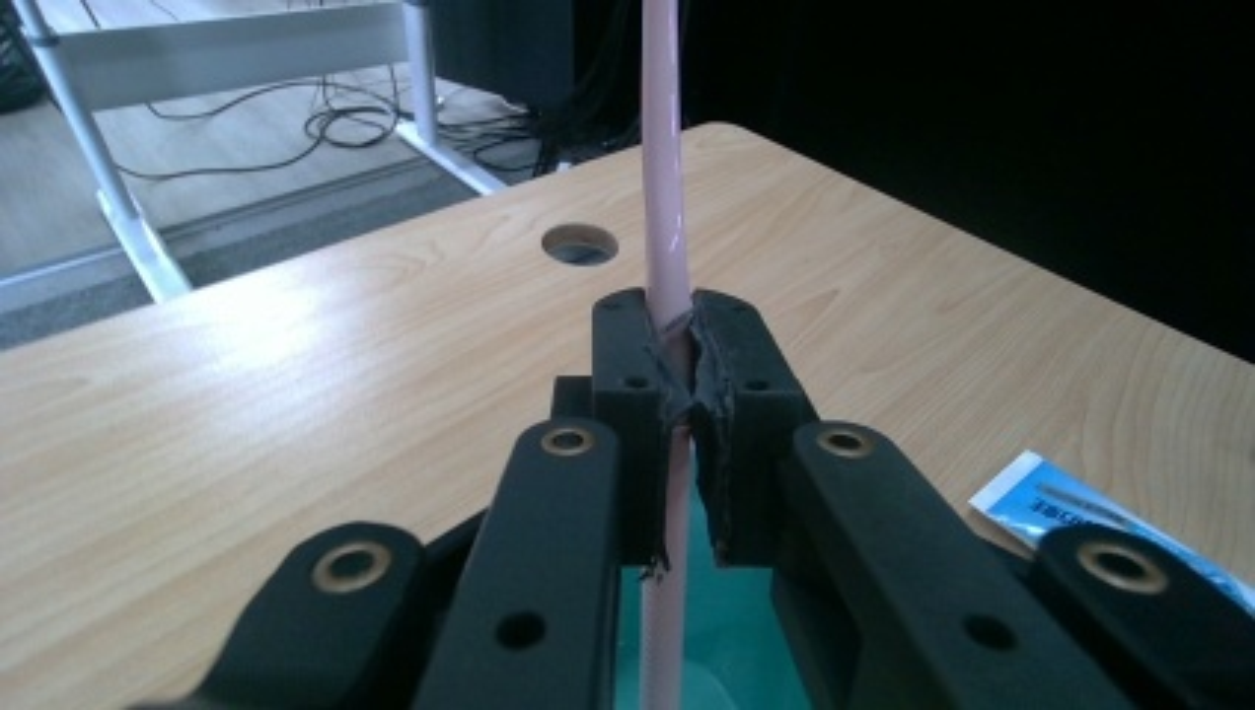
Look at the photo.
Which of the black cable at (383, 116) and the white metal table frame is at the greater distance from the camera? the black cable
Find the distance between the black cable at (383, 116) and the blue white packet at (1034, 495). 74.1 in
